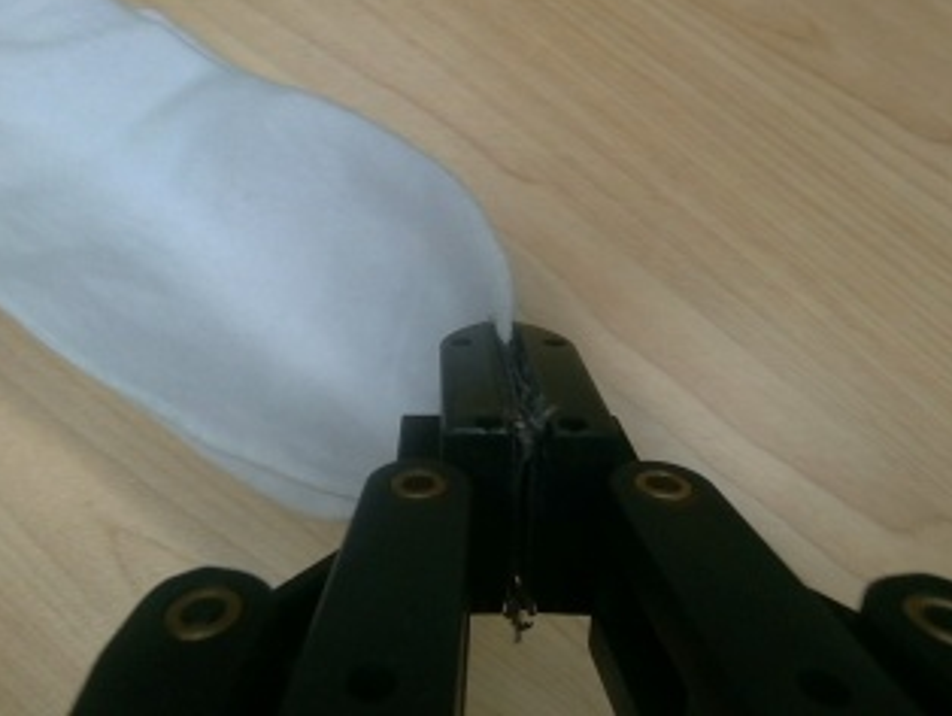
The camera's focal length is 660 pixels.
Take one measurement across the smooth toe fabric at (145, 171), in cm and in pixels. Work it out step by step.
Actual span ≈ 8.1 cm
Edges: (44, 340), (213, 60)
Span in the image = √((213 - 44)² + (340 - 60)²) = 327 px
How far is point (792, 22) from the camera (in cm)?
19.2
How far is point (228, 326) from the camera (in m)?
0.146
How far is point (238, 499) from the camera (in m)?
0.145
